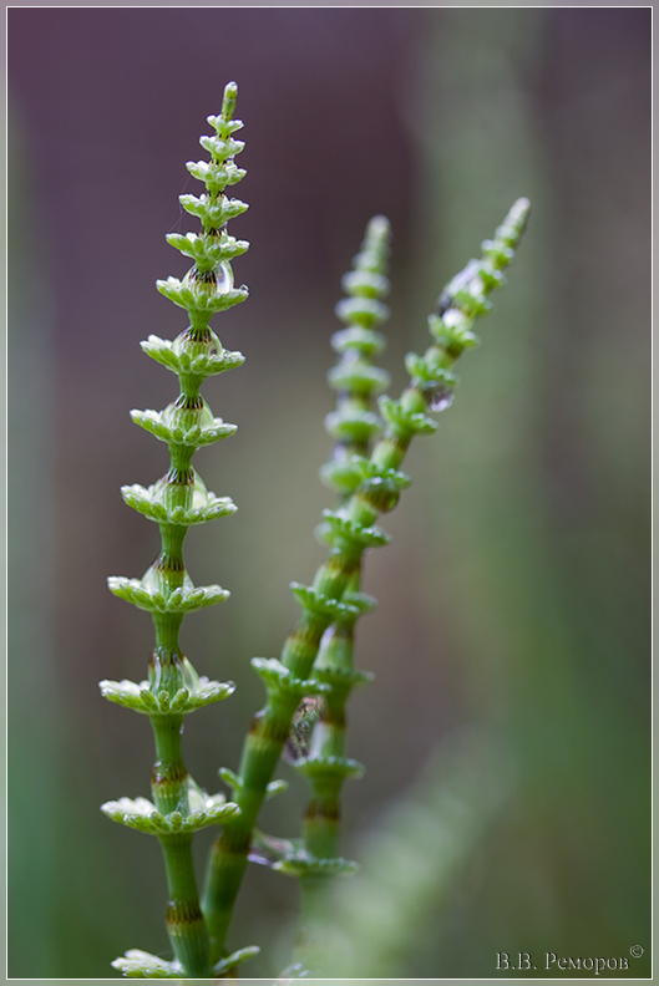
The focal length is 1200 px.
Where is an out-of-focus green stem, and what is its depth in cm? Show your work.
Position in the image: (346, 560)
Edges: (216, 953), (521, 199)
Span in pixels = √((521 − 216)² + (953 − 199)²) = 813 px
Physical span ≈ 8.4 cm
Distance from the camera = focal length × physical span ÷ span in pixels = 1200 × 8.4 ÷ 813 = 12.4 cm
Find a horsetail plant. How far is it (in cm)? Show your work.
Position in the image: (331, 586)
Edges: (207, 972), (232, 82)
Span in pixels = √((232 − 207)² + (972 − 82)²) = 890 px
Physical span ≈ 9.1 cm
Distance from the camera = focal length × physical span ÷ span in pixels = 1200 × 9.1 ÷ 890 = 12.3 cm
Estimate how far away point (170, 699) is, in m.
0.111
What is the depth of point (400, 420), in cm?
12.2
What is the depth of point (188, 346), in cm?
10.8
